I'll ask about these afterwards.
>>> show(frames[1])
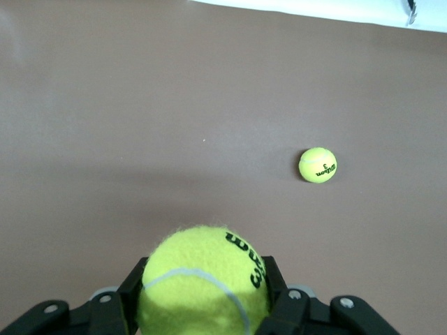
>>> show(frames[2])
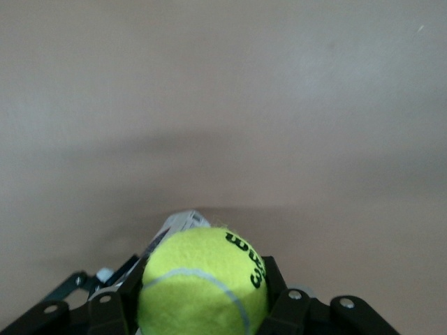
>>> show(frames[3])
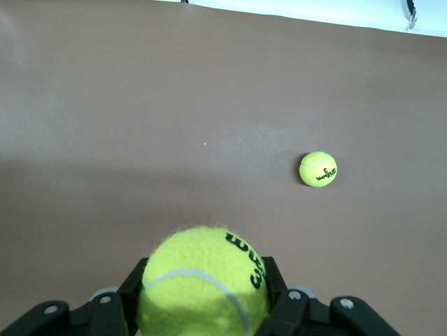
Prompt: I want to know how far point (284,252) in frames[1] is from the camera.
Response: 0.553 m

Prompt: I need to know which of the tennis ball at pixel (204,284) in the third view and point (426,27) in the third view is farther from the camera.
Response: point (426,27) in the third view

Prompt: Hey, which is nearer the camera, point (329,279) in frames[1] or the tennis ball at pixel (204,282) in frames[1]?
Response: the tennis ball at pixel (204,282) in frames[1]

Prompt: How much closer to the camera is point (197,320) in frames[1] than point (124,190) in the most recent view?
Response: 0.428 m

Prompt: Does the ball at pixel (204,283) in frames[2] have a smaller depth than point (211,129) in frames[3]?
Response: yes

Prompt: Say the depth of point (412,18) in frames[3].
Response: 0.545 m

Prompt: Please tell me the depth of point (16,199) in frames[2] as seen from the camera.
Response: 0.434 m

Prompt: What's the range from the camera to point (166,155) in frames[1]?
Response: 0.546 m

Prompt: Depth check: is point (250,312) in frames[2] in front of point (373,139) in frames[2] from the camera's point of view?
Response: yes

